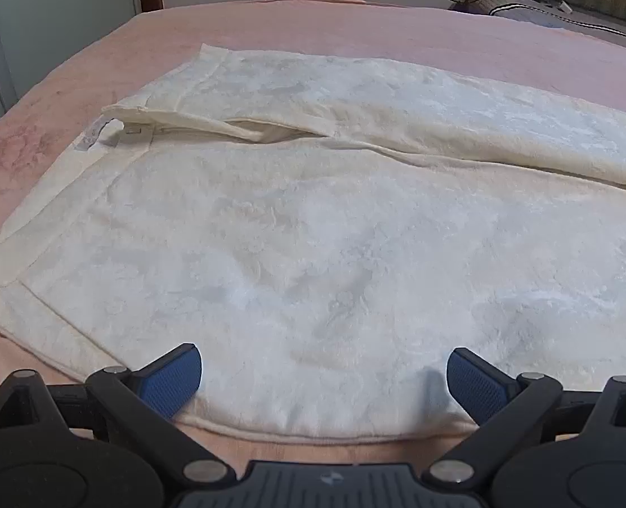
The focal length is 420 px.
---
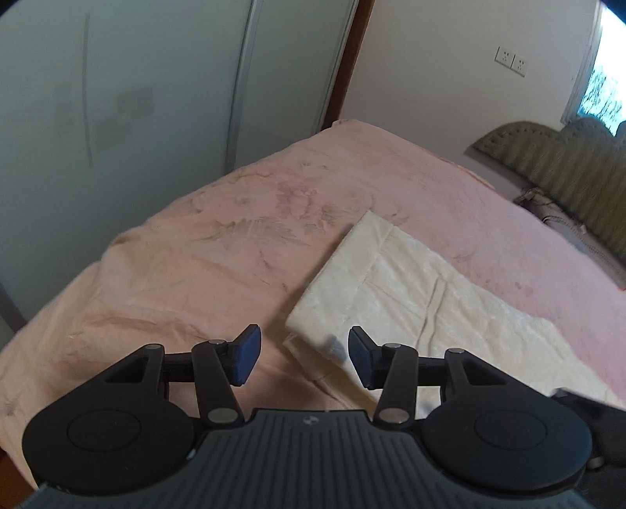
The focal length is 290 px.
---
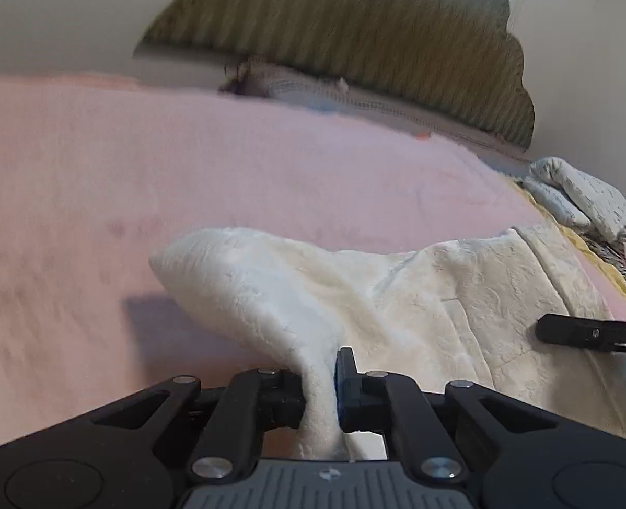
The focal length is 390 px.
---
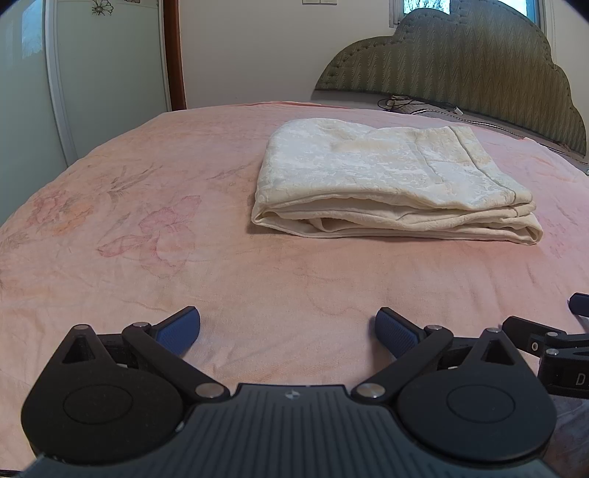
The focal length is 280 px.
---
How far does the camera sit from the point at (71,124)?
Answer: About 60.1 cm
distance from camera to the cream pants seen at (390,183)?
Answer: About 19.3 cm
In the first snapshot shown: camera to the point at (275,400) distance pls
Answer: About 15.7 cm
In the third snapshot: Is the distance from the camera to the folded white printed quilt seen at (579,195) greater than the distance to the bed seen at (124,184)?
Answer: Yes
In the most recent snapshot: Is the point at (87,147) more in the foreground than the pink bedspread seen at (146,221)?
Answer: No
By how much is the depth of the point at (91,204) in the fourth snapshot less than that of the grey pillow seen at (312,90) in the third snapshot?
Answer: 84.3 cm
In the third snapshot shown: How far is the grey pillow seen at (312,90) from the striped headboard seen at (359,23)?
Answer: About 49.5 cm
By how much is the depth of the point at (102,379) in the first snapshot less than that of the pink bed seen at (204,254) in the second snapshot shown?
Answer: 15.1 cm
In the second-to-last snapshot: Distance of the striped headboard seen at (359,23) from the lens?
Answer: About 131.0 cm
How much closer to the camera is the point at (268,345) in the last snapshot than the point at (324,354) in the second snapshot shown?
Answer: 4.4 cm
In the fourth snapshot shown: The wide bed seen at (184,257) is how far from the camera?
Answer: About 19.2 cm
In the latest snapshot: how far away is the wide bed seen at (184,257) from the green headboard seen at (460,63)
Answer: About 158.6 cm
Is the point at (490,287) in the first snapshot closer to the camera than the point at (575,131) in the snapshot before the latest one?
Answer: Yes
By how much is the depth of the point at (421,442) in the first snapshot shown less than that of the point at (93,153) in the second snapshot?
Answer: 26.8 cm
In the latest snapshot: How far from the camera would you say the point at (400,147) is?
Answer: About 30.1 cm
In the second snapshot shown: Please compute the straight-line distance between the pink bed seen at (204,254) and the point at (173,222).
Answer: About 6.1 cm
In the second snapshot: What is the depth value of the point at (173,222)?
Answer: About 26.7 cm
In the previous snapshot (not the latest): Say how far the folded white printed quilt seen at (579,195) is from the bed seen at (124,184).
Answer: About 110.7 cm
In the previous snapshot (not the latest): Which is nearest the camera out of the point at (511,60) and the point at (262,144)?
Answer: The point at (262,144)
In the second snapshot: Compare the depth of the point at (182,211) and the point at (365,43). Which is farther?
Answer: The point at (365,43)
